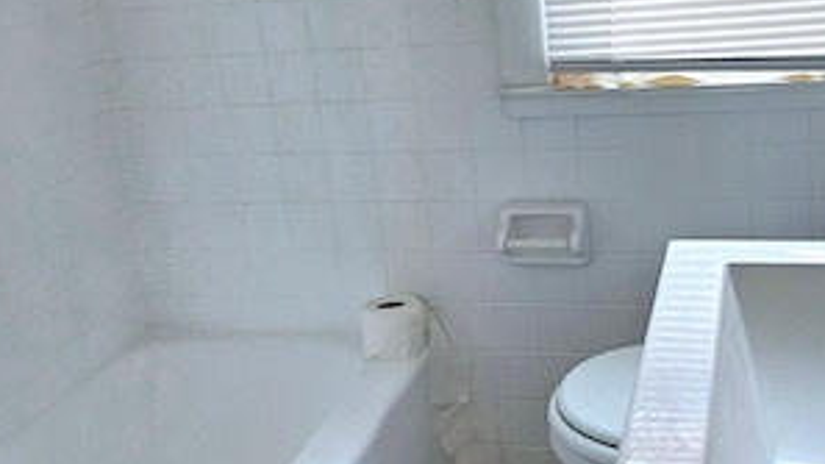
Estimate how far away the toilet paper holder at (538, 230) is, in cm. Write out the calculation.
Endpoints: (497, 234), (590, 234)
Real span ≈ 19.4 cm
Span in the image = 590 - 497 = 93 px
Focal length ≈ 980 px
Distance from the camera = focal length · real span / span in the image = 980 · 19.4 / 93 = 204.4 cm
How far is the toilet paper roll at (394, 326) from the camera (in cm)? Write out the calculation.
Endpoints: (360, 329), (430, 329)
Real span ≈ 14.7 cm
Span in the image = 430 - 360 = 70 px
Distance from the camera = focal length · real span / span in the image = 980 · 14.7 / 70 = 205.8 cm
